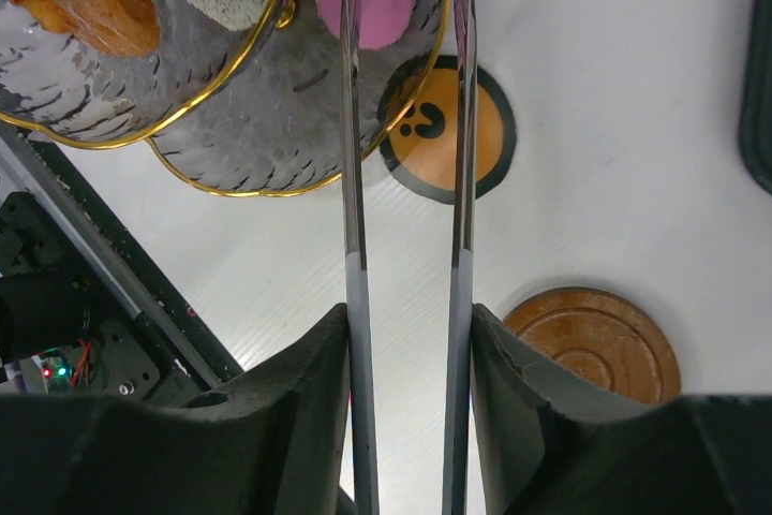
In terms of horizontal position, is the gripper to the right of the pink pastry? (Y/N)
Y.
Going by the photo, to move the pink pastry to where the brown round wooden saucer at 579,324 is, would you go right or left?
Right.
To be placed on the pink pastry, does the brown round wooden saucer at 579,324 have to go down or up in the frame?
Up.
